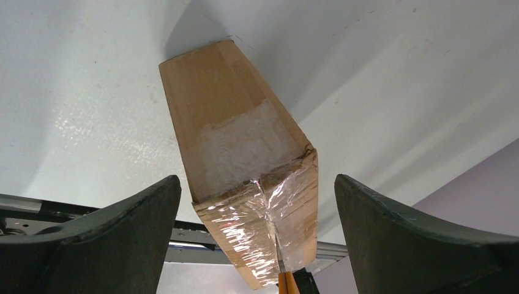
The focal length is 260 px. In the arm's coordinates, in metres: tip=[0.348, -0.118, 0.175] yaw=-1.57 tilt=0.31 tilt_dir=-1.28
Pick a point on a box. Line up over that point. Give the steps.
Box: at (249, 153)
Spot straight below the gripper: (257, 178)
Offset right in the picture ≈ 0.000 m
Offset up in the picture ≈ 0.008 m
Picture right, in the arm's axes = (cos(yaw), sin(yaw)) = (cos(-1.57), sin(-1.57)) = (0.001, -1.000)
Picture up, in the arm's axes = (-sin(yaw), cos(yaw)) = (1.000, 0.001)
Move = offset right × picture right + offset up × picture up = 0.000 × (0.001, -1.000) + 0.008 × (1.000, 0.001) = (0.008, 0.000) m
Target = tip + move = (0.348, -0.118) + (0.008, 0.000) = (0.356, -0.118) m
Length of the move = √(0.008² + 0.000²) = 0.008 m
Lined up to begin with (within 0.02 m)? 0.008 < 0.02, so yes
